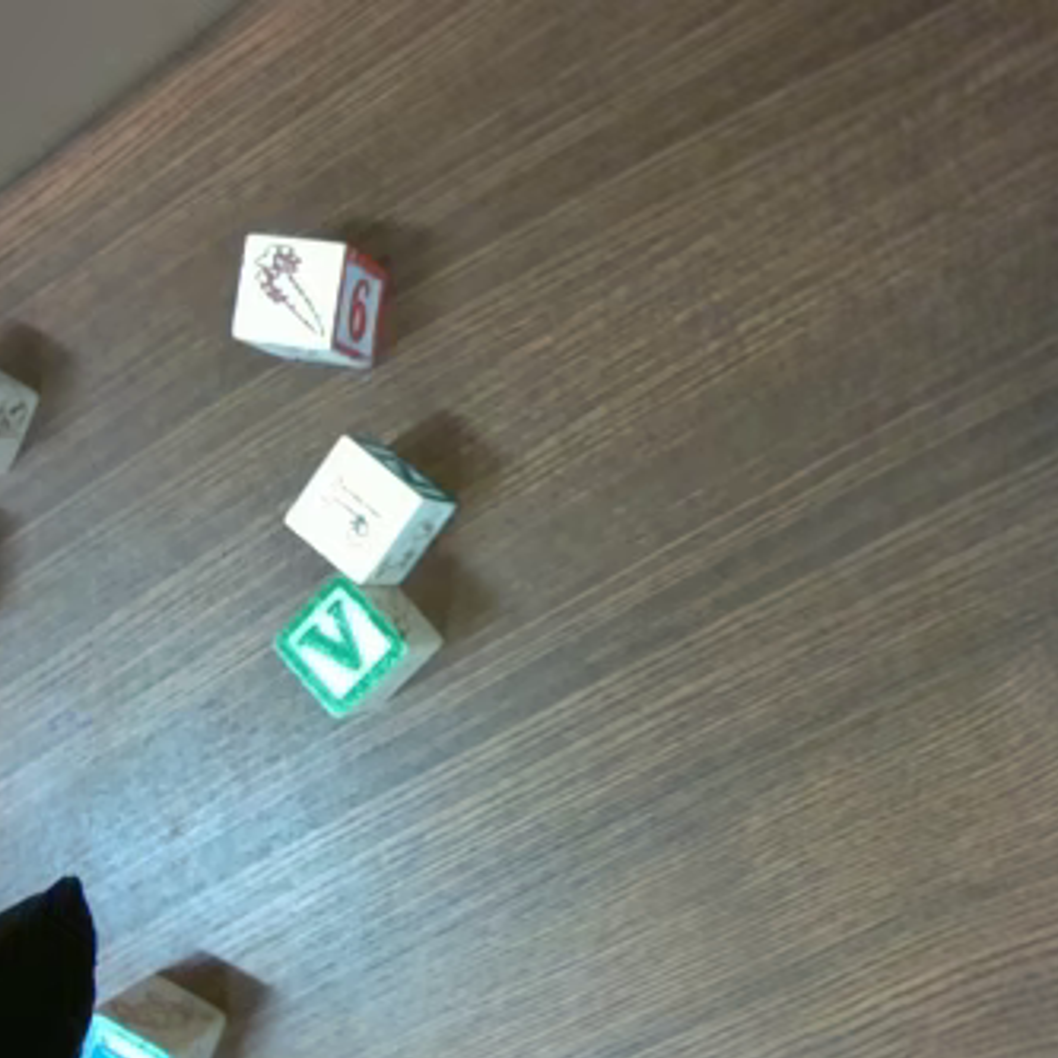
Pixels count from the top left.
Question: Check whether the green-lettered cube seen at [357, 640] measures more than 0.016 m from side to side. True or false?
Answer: true

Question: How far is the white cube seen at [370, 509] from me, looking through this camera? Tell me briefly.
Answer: Looks like 0.278 m.

